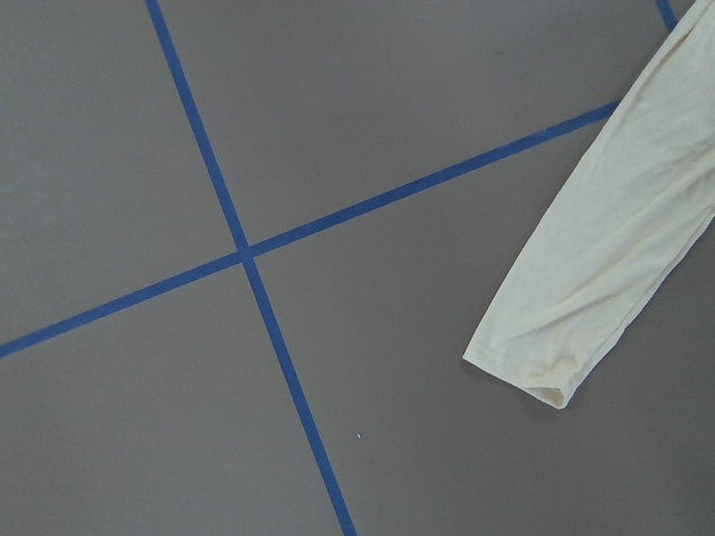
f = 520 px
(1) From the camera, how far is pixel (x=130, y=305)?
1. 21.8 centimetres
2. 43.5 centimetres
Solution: 2. 43.5 centimetres
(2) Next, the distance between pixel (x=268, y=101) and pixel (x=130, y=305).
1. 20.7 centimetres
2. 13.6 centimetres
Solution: 1. 20.7 centimetres
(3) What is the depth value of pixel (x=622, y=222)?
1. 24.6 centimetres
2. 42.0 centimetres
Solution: 2. 42.0 centimetres
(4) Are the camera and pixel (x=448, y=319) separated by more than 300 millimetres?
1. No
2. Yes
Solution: 2. Yes
